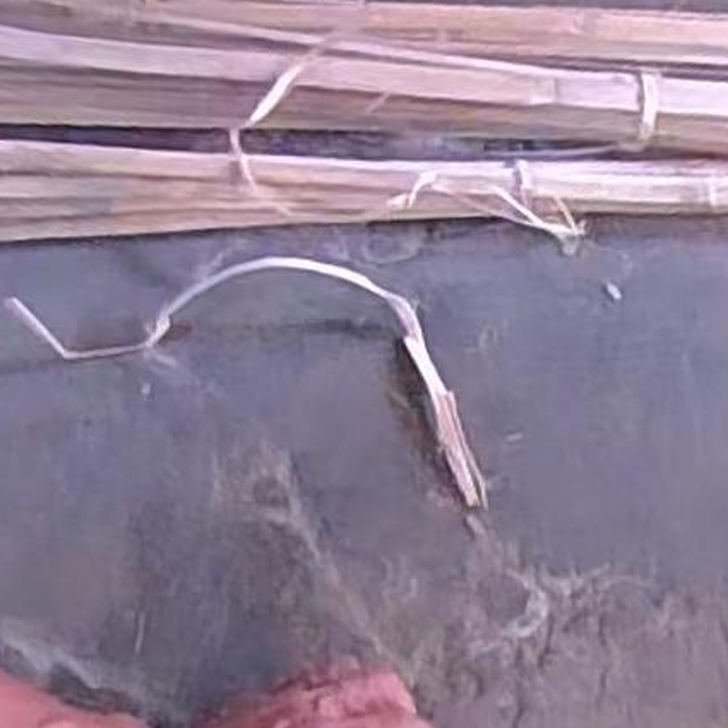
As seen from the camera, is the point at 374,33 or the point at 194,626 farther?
the point at 374,33

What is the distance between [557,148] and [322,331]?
0.230 m

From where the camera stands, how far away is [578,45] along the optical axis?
0.937 m

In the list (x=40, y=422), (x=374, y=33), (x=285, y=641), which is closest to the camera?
(x=285, y=641)

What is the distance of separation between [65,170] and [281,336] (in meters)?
0.194

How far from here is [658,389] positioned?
776mm

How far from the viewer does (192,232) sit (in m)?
0.827

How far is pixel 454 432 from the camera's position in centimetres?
73.4

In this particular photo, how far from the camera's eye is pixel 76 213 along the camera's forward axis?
0.817m

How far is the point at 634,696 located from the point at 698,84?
46.3cm

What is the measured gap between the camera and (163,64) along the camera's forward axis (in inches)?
32.81

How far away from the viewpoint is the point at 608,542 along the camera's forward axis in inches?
27.50

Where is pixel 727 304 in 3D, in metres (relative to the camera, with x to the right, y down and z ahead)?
(0.243, -0.041, 0.817)

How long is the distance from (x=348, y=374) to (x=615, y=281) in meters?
0.201

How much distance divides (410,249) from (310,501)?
217 mm

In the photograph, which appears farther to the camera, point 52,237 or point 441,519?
point 52,237

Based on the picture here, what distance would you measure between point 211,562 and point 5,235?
0.290m

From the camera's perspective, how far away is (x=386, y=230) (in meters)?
0.838

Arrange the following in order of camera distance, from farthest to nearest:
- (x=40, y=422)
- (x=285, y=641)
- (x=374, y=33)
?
(x=374, y=33)
(x=40, y=422)
(x=285, y=641)

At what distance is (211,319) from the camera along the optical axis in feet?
2.544

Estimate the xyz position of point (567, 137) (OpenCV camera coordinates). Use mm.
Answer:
(146, -163, 865)

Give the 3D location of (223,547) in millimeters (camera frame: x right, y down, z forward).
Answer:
(-82, 107, 690)
